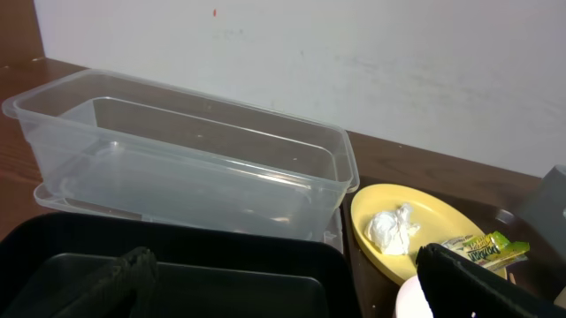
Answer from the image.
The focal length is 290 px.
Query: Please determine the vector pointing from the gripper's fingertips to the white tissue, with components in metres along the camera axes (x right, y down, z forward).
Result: (0.120, 0.045, 0.230)
